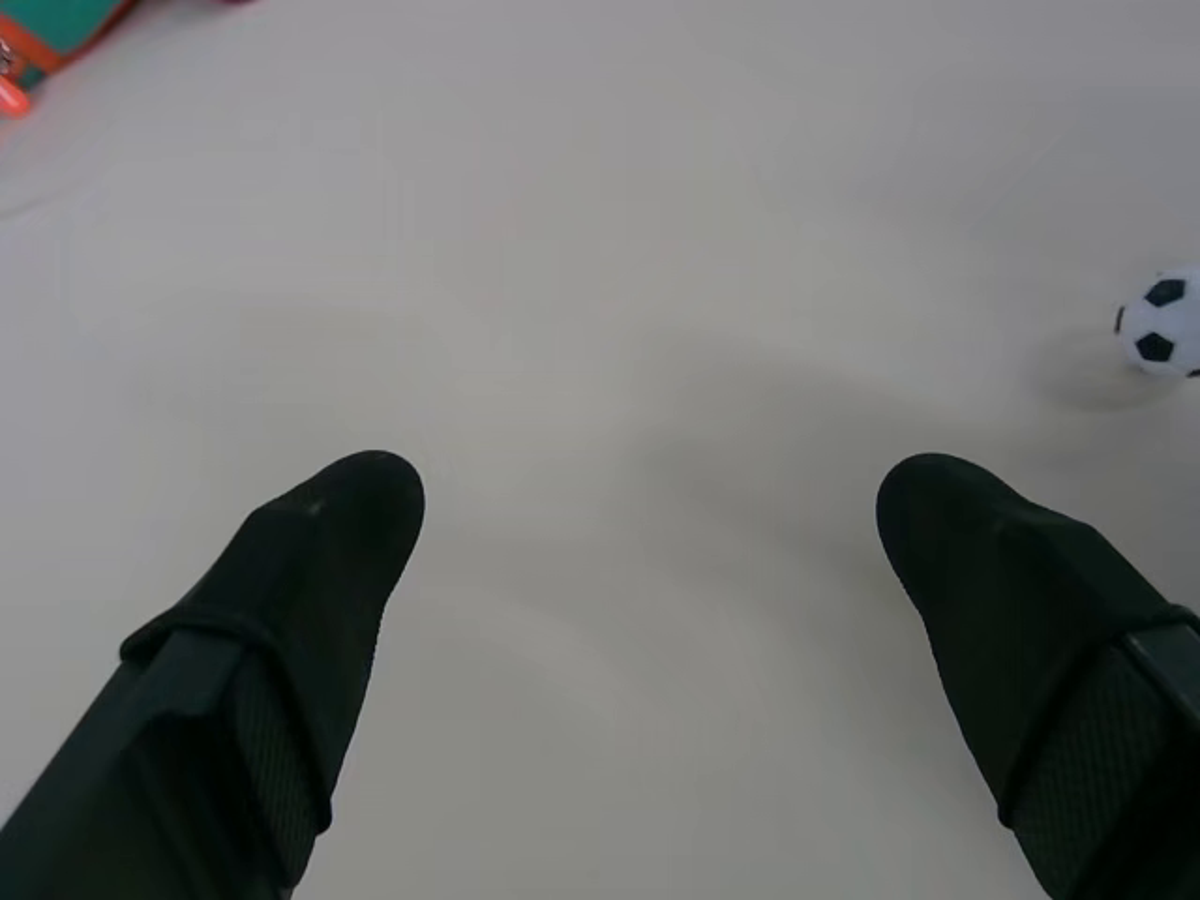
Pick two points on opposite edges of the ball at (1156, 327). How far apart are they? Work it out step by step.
Real size ≈ 2.0 cm
Opposite edges: (1156, 280), (1156, 374)
Size in pixels = 374 - 280 = 94 px
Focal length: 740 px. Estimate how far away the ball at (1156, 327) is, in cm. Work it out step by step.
Depth = focal length * real size / size in pixels = 740 * 2.0 / 94 = 15.7 cm
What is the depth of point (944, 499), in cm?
8.9
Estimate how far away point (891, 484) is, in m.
0.103
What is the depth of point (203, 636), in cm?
6.2
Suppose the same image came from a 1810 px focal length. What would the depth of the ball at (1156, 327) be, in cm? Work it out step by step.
Depth = focal length * real size / size in pixels = 1810 * 2.0 / 94 = 38.5 cm
